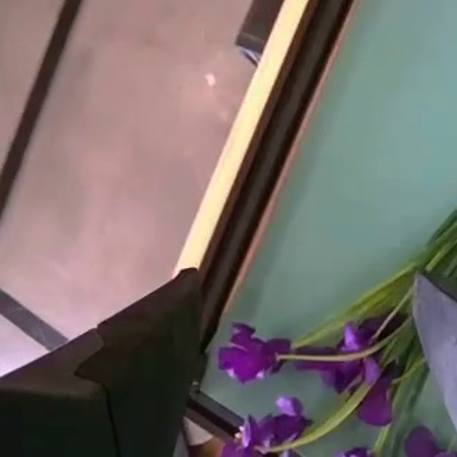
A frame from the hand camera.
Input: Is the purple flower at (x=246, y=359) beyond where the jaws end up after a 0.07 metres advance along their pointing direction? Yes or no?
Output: Yes.
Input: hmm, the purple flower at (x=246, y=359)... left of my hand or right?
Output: Left.
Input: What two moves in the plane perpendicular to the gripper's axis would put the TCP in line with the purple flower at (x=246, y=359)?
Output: Left 0.023 metres / down 0.102 metres.
